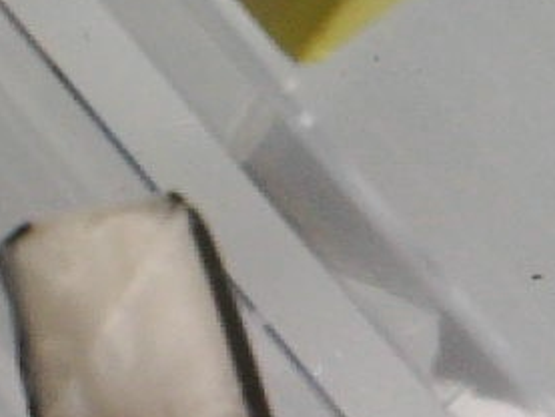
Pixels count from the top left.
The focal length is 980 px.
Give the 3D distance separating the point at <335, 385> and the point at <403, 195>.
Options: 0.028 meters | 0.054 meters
0.054 meters
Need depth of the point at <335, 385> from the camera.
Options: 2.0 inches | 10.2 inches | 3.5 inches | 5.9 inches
10.2 inches
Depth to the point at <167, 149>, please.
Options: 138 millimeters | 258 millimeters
258 millimeters
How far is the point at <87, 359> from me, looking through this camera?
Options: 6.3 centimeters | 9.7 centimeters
9.7 centimeters
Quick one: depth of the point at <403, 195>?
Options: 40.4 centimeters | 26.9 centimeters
26.9 centimeters
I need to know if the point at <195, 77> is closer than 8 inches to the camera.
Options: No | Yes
No
